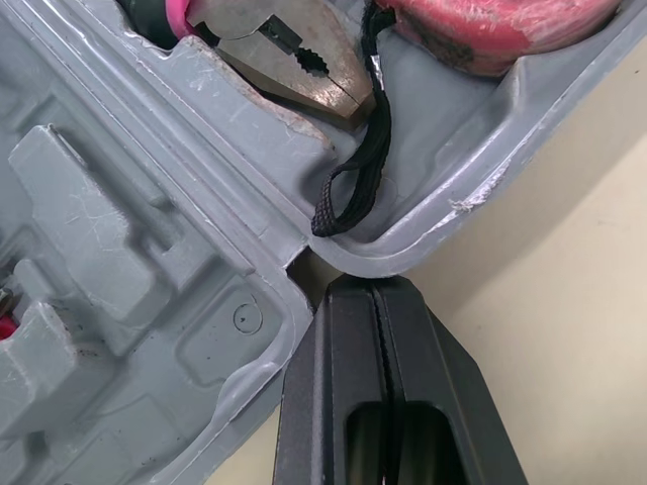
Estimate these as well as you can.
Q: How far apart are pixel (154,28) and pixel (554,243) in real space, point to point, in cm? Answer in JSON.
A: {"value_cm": 12.0}
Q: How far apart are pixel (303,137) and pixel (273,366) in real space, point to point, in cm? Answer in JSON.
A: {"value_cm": 5.2}
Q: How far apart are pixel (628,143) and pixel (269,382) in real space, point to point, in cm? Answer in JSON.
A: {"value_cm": 10.1}
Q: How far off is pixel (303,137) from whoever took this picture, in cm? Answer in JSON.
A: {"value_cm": 9.3}
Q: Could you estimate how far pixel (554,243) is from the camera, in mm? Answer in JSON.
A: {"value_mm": 95}
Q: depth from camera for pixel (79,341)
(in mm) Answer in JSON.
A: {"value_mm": 101}
